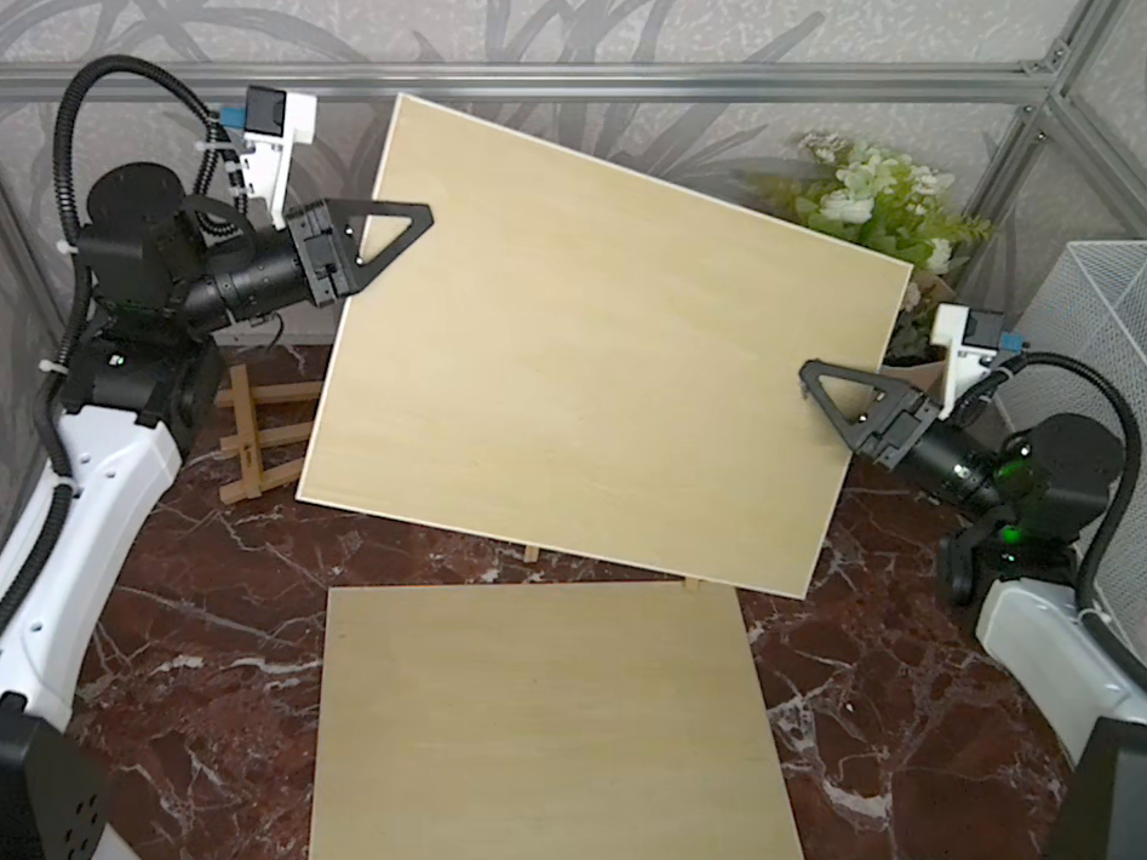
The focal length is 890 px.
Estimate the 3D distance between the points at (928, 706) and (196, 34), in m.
1.03
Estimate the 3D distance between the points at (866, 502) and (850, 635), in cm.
18.0
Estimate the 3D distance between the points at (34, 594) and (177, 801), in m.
0.48
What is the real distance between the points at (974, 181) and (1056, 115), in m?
0.12
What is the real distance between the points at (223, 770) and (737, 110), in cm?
89.6
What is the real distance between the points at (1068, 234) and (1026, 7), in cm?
24.5
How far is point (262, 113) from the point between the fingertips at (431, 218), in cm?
13.4
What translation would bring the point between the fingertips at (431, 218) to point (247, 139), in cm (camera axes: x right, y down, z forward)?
-12.0, -4.1, -4.8
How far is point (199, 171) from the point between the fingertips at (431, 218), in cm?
16.1
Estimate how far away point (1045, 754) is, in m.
0.88
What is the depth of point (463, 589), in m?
0.99
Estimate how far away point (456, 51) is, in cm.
96.4
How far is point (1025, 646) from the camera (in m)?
0.58
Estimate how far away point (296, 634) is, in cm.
95.5
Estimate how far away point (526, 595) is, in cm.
99.3
